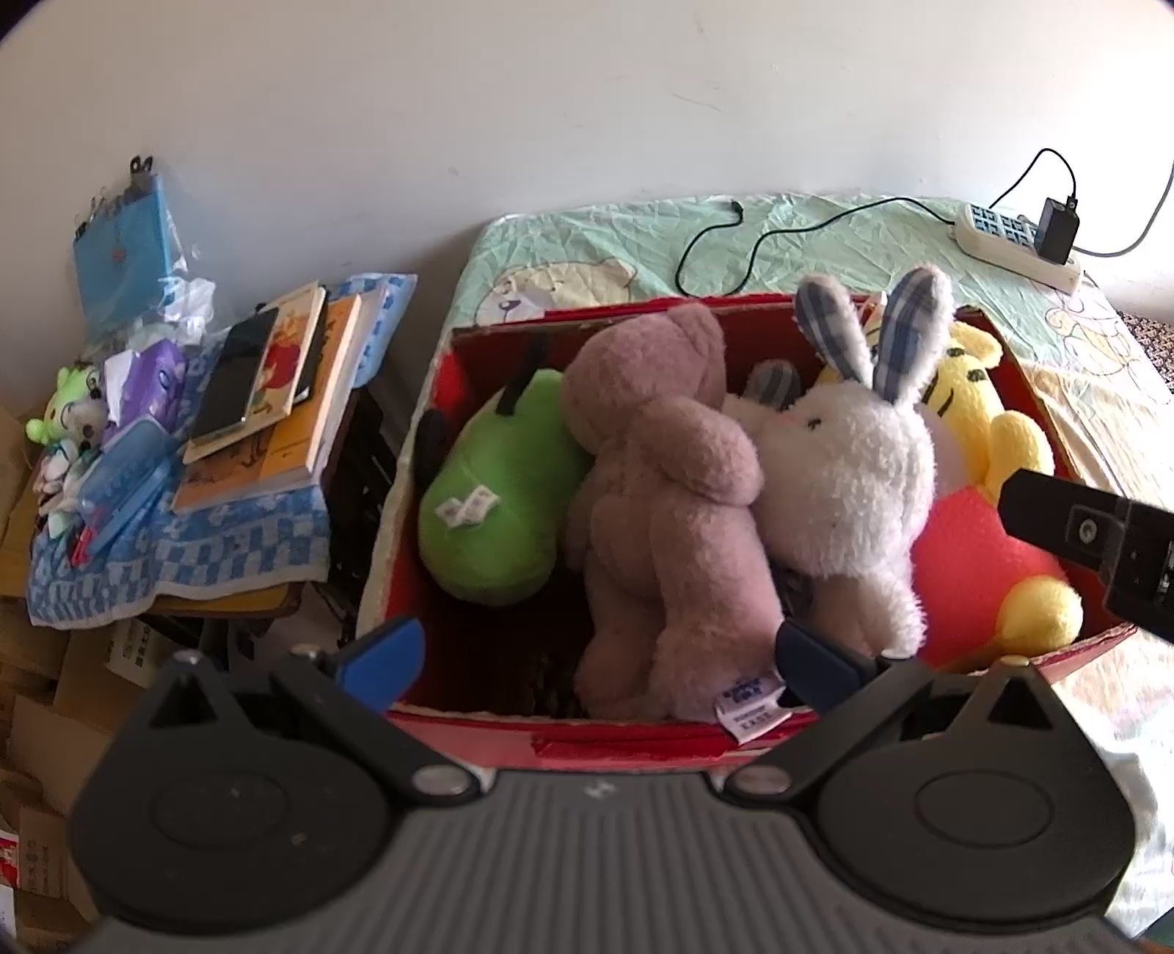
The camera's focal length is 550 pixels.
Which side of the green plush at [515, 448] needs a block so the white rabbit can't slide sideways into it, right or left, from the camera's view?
right
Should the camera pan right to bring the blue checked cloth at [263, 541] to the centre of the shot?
no
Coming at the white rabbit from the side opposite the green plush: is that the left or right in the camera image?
right
